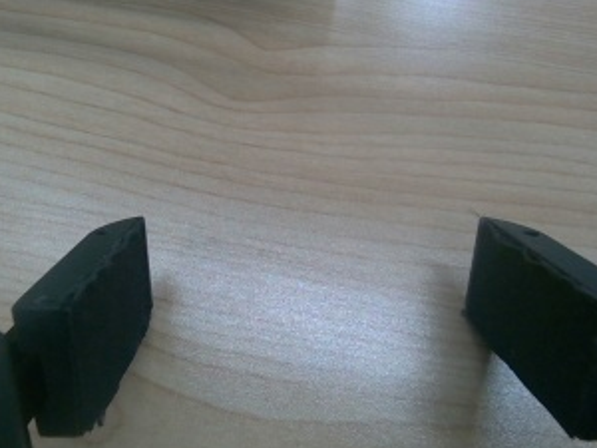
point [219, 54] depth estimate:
14 cm.
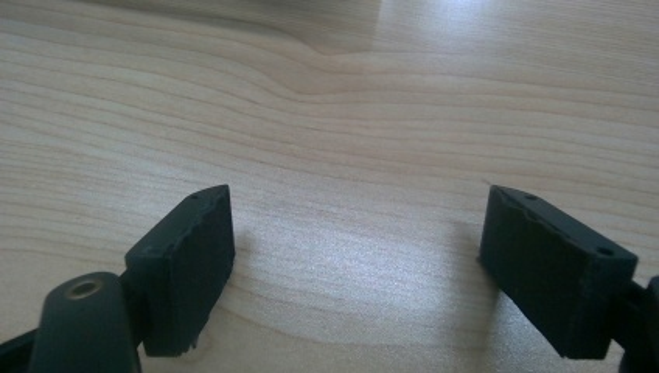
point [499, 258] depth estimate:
8 cm.
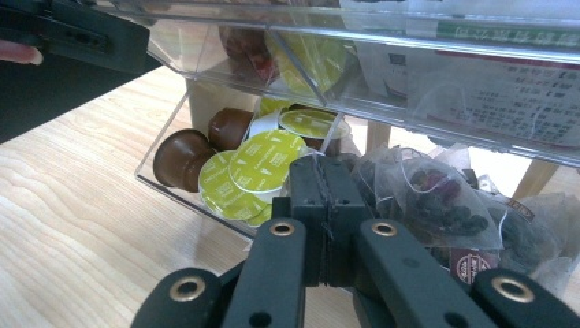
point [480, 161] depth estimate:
30 cm.
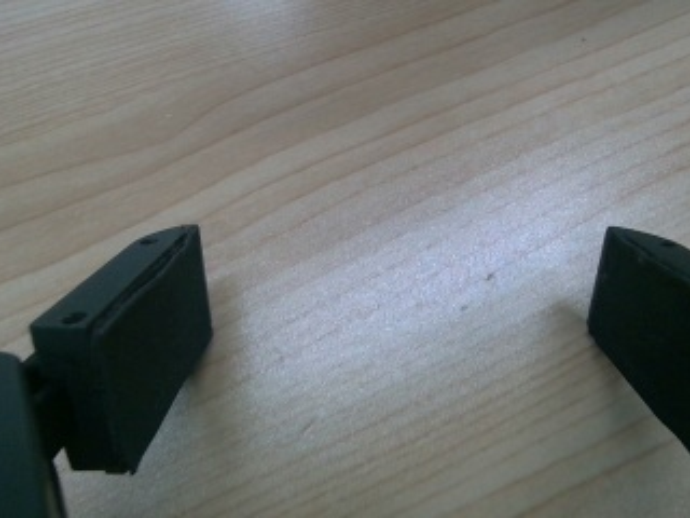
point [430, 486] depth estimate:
9 cm.
